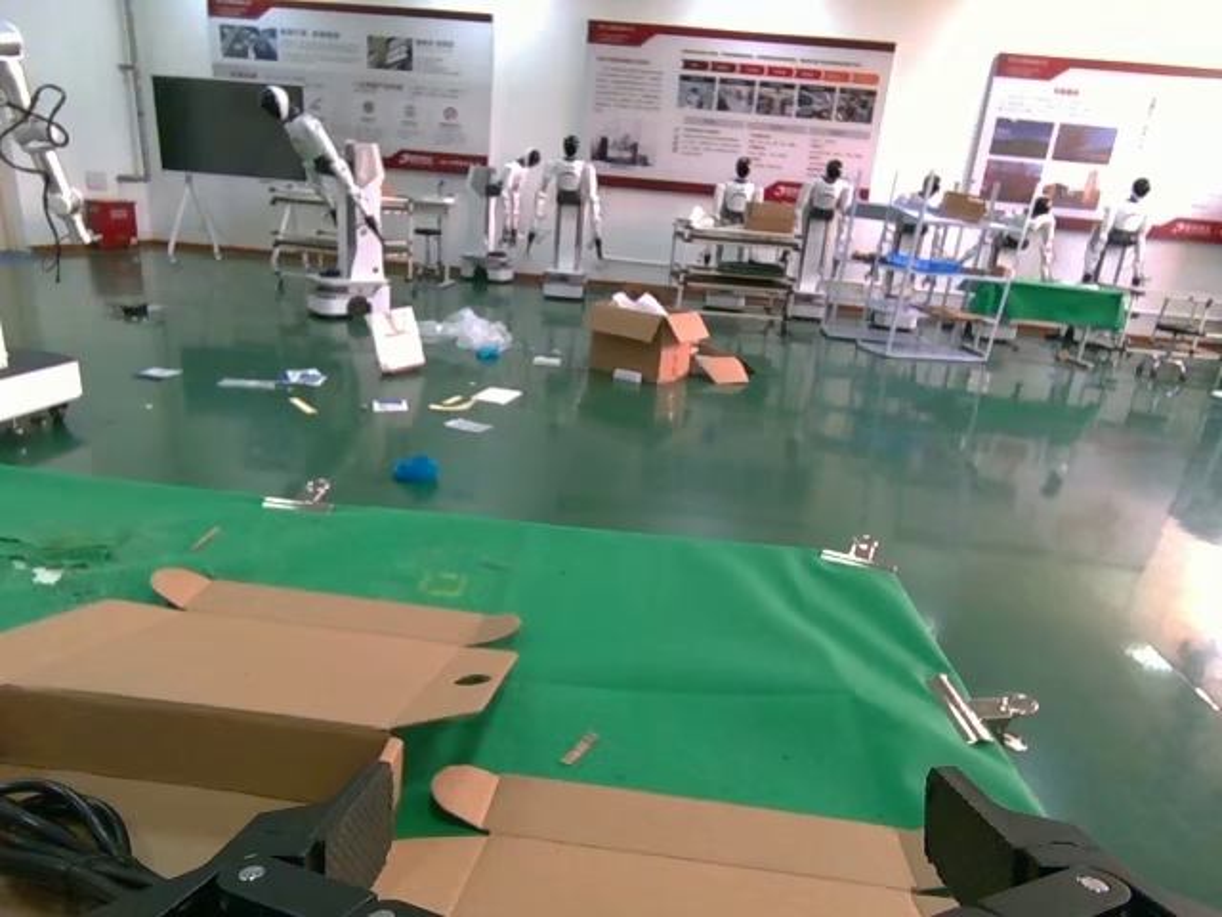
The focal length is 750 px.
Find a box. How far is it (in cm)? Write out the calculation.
Position in the image: (652, 344)
Opposite edges: (593, 338), (692, 350)
Span in the image = √((692 - 593)² + (350 - 338)²) = 100 px
Actual span ≈ 60.9 cm
Depth = focal length · actual span / span in the image = 750 · 60.9 / 100 = 456.8 cm
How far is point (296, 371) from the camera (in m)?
4.015
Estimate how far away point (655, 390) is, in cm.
435.9
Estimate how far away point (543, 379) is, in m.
4.344
